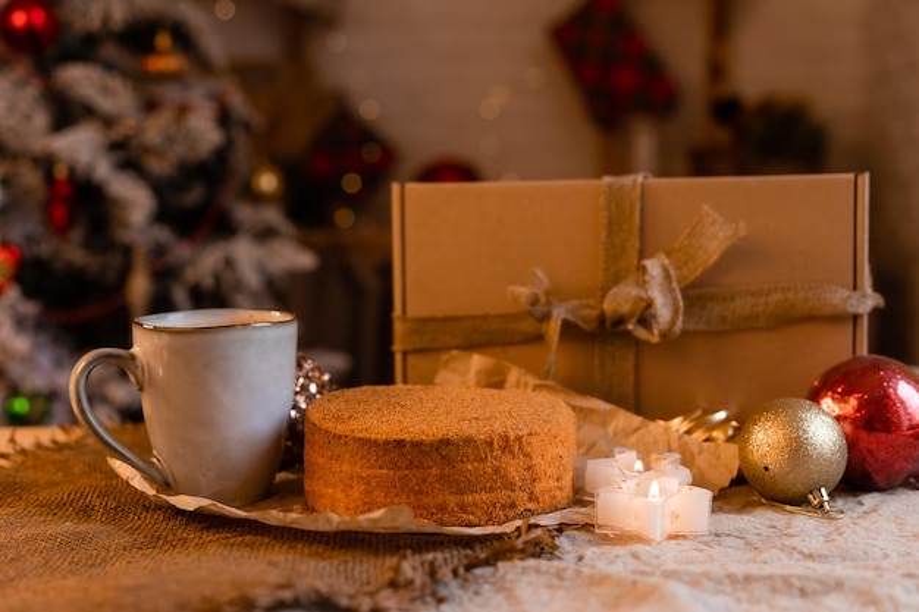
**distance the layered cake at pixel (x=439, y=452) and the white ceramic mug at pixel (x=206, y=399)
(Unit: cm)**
Best guess: 13.5 cm.

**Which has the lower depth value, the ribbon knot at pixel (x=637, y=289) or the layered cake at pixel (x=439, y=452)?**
The layered cake is the nearer one.

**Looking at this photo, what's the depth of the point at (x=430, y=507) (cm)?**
It's 75.8 cm away.

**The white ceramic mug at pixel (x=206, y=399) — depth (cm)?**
Looks like 78.5 cm.

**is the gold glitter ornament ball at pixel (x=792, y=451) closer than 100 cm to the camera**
Yes

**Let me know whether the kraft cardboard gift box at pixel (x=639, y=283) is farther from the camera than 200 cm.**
No

